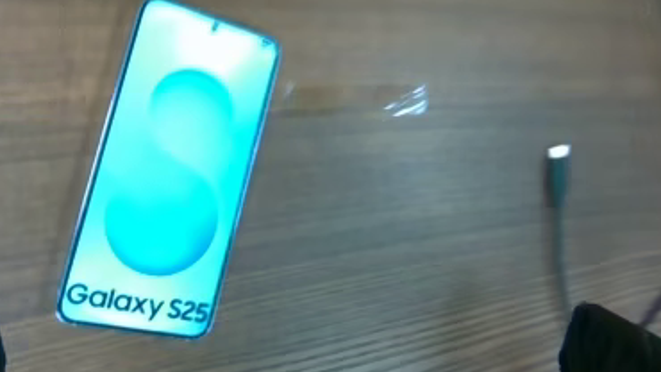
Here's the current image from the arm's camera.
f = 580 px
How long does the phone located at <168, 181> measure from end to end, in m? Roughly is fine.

That's around 0.14 m.

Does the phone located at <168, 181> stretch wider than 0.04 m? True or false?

True.

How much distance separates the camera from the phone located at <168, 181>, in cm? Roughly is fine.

It's about 26 cm away.

